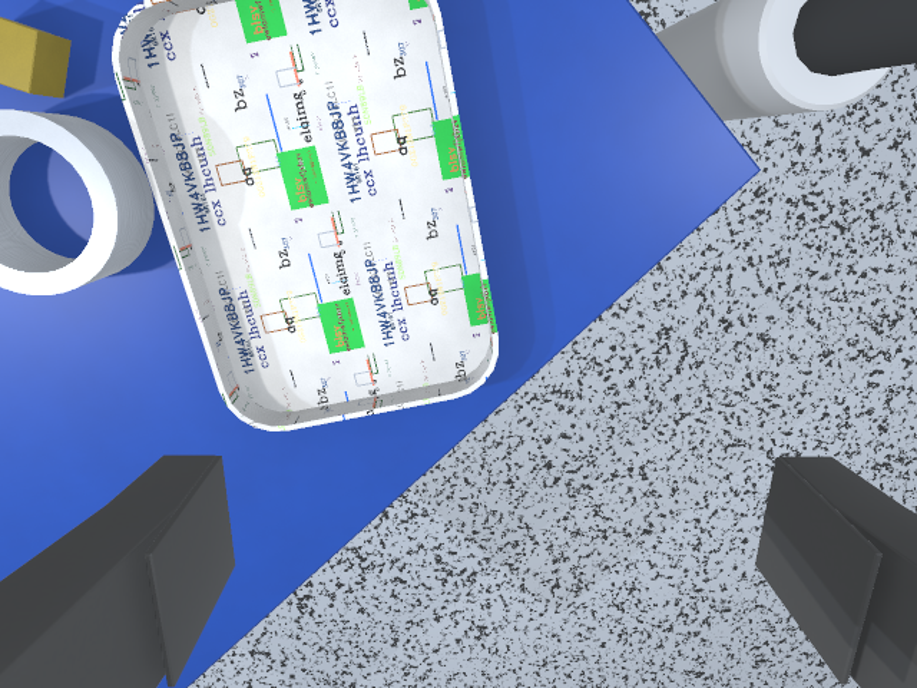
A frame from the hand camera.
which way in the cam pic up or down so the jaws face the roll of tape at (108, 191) Up
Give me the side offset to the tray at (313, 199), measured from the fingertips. 96 mm left
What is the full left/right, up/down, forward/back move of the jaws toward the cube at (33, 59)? 237 mm left, then 108 mm up, then 273 mm forward
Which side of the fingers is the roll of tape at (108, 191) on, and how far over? 201 mm left
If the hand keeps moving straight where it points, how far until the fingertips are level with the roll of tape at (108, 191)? 258 mm
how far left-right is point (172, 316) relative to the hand 197 mm left
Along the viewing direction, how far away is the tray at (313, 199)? 396 mm
